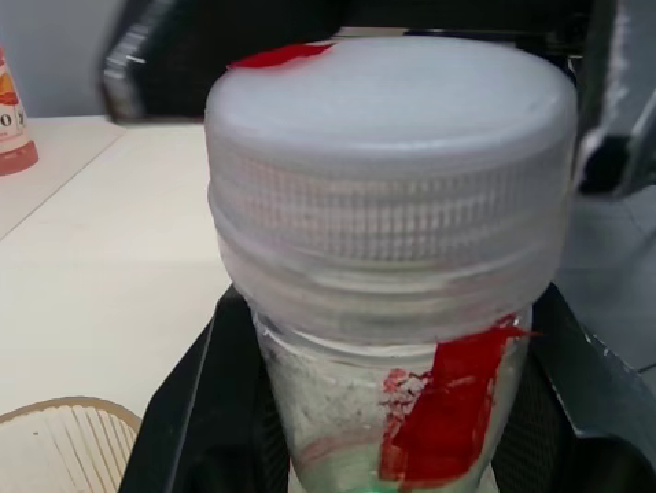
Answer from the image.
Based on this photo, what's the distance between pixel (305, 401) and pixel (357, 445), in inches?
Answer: Around 0.3 in
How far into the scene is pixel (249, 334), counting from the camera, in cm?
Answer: Around 6.5 cm
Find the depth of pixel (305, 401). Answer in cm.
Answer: Around 6.2 cm
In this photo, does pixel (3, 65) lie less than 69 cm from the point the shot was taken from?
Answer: Yes
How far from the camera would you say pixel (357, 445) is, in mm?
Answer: Around 62 mm
